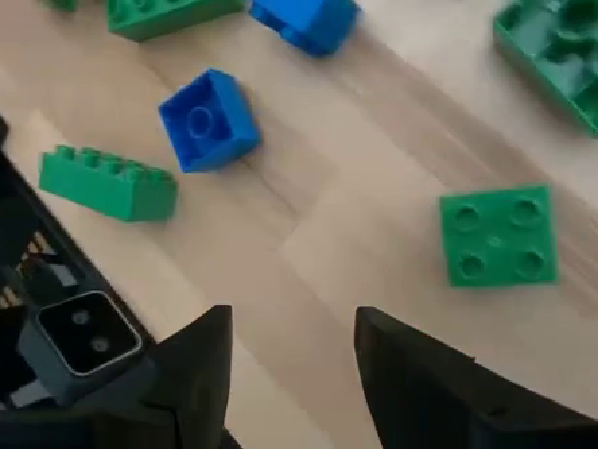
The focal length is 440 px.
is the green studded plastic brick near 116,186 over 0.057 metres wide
No
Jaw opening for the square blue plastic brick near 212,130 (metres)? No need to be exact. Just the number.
0.04
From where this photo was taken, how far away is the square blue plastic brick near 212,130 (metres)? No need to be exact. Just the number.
0.18
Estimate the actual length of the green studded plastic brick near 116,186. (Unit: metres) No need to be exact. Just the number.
0.07
